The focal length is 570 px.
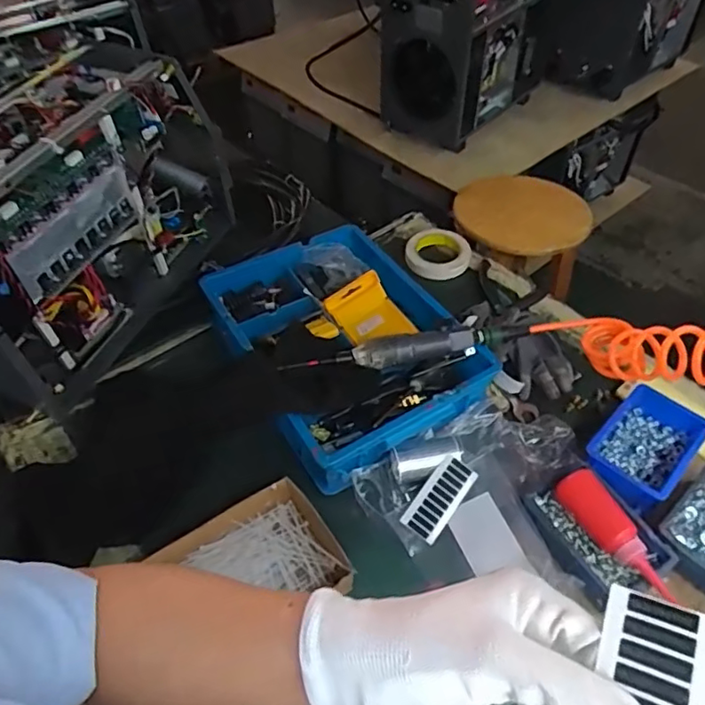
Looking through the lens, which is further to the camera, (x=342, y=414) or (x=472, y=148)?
(x=472, y=148)

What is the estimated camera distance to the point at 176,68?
0.814 metres

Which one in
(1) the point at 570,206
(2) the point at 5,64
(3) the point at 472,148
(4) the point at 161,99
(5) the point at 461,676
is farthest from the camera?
(3) the point at 472,148

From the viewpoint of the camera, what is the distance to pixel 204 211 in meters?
0.981

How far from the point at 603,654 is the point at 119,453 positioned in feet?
2.058

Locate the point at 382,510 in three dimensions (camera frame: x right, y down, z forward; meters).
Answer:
(0.036, 0.188, 0.685)

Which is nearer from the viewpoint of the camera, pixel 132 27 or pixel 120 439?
pixel 120 439

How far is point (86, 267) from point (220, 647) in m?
0.656

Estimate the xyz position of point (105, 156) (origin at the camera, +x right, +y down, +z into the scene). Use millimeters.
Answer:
(-327, -259, 759)

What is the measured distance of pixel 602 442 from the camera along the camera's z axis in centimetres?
73.1

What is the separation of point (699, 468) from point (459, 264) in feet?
1.586

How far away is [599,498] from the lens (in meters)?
0.626

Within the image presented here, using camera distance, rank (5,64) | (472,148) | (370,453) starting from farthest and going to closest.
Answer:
(472,148) > (5,64) > (370,453)

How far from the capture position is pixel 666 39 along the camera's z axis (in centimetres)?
196.5

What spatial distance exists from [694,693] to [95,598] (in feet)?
1.025

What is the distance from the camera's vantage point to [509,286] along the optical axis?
0.995 metres

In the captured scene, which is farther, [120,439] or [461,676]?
[120,439]

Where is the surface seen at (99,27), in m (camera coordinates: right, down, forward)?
(-0.473, -0.609, 1.073)

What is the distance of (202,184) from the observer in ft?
3.083

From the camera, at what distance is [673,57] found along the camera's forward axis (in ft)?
6.740

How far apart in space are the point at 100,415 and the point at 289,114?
5.807 feet

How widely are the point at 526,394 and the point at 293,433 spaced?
1.088 ft

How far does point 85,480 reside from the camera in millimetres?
740
